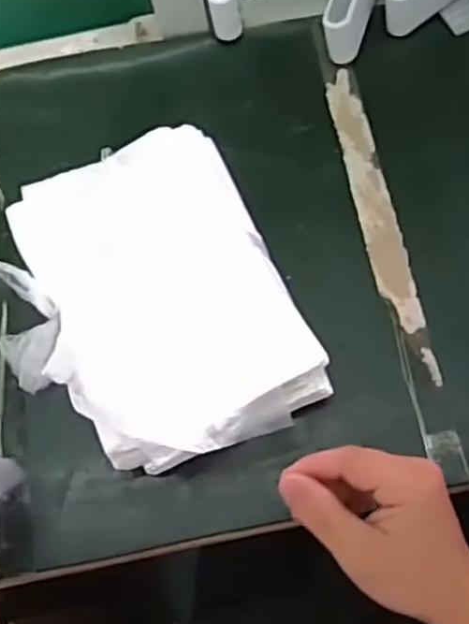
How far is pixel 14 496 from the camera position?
48.2 cm

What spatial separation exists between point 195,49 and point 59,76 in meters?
0.113

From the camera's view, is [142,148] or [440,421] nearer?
[440,421]

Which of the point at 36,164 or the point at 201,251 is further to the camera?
the point at 36,164

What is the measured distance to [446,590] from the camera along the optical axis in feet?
1.208

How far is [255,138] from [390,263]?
0.493 feet

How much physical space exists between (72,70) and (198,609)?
0.527m

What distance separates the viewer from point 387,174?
0.548 meters

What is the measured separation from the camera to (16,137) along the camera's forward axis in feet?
1.892

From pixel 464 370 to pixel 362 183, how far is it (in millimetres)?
164

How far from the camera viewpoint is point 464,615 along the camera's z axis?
0.368m

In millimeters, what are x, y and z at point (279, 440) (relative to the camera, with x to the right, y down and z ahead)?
(32, 90, 482)

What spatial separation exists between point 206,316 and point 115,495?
137mm

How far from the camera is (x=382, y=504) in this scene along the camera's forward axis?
14.32 inches

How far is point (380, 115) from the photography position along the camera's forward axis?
56.5 centimetres

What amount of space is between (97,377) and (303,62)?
315mm

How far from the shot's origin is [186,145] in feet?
1.741

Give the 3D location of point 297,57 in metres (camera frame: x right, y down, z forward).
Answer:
(0.053, -0.210, 0.590)

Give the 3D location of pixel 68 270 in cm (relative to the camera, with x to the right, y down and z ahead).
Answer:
(-11.3, -2.8, 48.8)

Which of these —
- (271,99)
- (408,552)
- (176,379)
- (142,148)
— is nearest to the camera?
(408,552)

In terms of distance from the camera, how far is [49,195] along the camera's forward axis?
50.2 cm

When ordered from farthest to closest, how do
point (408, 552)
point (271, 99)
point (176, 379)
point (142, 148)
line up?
point (271, 99)
point (142, 148)
point (176, 379)
point (408, 552)

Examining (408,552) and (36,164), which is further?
(36,164)
